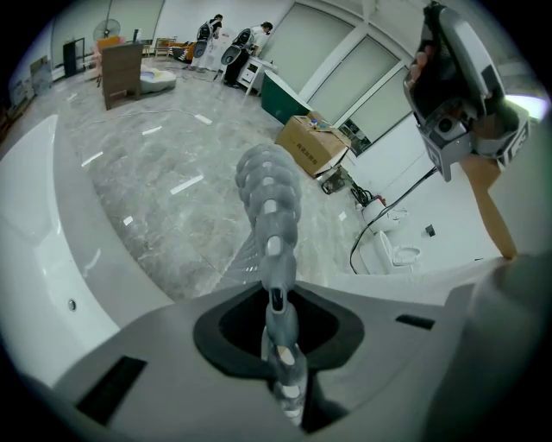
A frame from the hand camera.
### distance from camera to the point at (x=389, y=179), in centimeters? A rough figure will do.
~225 centimeters.

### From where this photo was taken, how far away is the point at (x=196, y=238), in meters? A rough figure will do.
~0.76 meters.

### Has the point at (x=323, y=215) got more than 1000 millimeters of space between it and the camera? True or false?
True.

